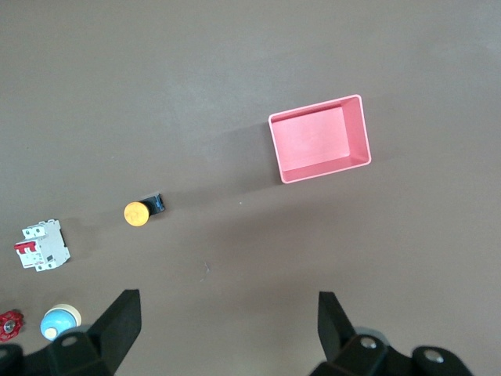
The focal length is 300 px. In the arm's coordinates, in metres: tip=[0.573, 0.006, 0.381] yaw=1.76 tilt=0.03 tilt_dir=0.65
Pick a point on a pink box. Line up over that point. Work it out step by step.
Pink box: at (321, 140)
Spot straight below the gripper: (241, 191)
Offset right in the image ~ 0.142 m
Offset up in the image ~ 0.088 m
Image right, in the arm's axes = (cos(yaw), sin(yaw)) = (cos(1.76), sin(1.76)) = (-0.188, 0.982)
Image up, in the arm's axes = (-sin(yaw), cos(yaw)) = (-0.982, -0.188)
Move = offset right * image right + offset up * image up = 0.142 * (-0.188, 0.982) + 0.088 * (-0.982, -0.188) = (-0.113, 0.123) m
Goal = tip + move = (0.573, 0.006) + (-0.113, 0.123) = (0.460, 0.129) m
Length of the move = sqrt((-0.113)**2 + 0.123**2) = 0.167 m
Lined up before the move (within 0.02 m)? 0.167 >= 0.02, so no
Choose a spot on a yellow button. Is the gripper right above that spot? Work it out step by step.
Yellow button: at (136, 213)
Spot straight below the gripper: (241, 191)
Offset right in the image ~ -0.162 m
Offset up in the image ~ -0.020 m
Image right, in the arm's axes = (cos(yaw), sin(yaw)) = (cos(1.76), sin(1.76)) = (-0.188, 0.982)
Image up, in the arm's axes = (-sin(yaw), cos(yaw)) = (-0.982, -0.188)
Move = offset right * image right + offset up * image up = -0.162 * (-0.188, 0.982) + (-0.020) * (-0.982, -0.188) = (0.050, -0.155) m
Goal = tip + move = (0.573, 0.006) + (0.050, -0.155) = (0.623, -0.149) m
Length of the move = sqrt(0.050**2 + (-0.155)**2) = 0.163 m
Lined up (within 0.02 m)? 0.163 >= 0.02, so no
